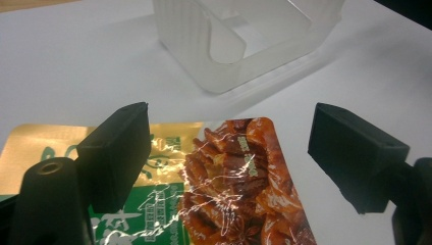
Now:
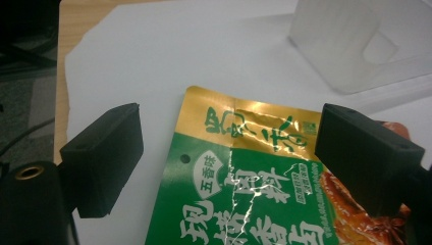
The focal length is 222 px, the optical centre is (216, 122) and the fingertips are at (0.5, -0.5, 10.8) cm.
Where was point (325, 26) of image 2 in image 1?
[177, 26]
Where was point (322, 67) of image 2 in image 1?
[190, 70]
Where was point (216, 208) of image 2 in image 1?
out of view
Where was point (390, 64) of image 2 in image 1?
[247, 59]
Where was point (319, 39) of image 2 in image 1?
[178, 41]
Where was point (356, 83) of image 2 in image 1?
[219, 83]
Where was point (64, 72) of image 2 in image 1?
out of view
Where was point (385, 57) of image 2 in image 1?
[238, 54]
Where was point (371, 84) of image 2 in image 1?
[237, 80]
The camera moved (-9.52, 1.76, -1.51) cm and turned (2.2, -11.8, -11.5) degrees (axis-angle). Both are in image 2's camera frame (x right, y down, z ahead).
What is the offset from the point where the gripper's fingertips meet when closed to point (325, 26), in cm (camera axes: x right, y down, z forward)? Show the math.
Same point in image 1: (177, 26)
Lens distortion: small
Without the rotation = (177, 26) rotated by (-2.2, 11.8, 11.5) degrees = (242, 35)
Shift in x = 242 − 325 = -83 px
Pixels from centre = 242 − 216 = 26 px
Depth = (focal length × move right − pixels from centre × move ahead) / shift = (222 × (-9.52) − 26 × (-1.51)) / (-83) = (-2113.44 − (-39.26)) / (-83) = -2074.18 / (-83) = 25.0 cm
Right of the camera ≈ 12.4 cm
Down from the camera ≈ -10.9 cm
Offset = (right, down, depth) − fingertips = (12.4, -10.9, 25.0) − (0.5, -0.5, 10.8) = (11.9, -10.4, 14.2) cm
Between the fingers? no
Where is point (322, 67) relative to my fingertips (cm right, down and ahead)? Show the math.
Same point in image 1: (190, 70)
Lens distortion: small
Without the rotation = (190, 70) rotated by (-2.2, 11.8, 11.5) degrees = (246, 79)
Shift in x = 246 − 322 = -76 px
Pixels from centre = 246 − 216 = 30 px
Depth = (focal length × move right − pixels from centre × move ahead) / shift = (222 × (-9.52) − 30 × (-1.51)) / (-76) = (-2113.44 − (-45.3)) / (-76) = -2068.14 / (-76) = 27.2 cm
Right of the camera ≈ 13.1 cm
Down from the camera ≈ -6.7 cm
Offset = (right, down, depth) − fingertips = (13.1, -6.7, 27.2) − (0.5, -0.5, 10.8) = (12.6, -6.2, 16.4) cm
Between the fingers? no
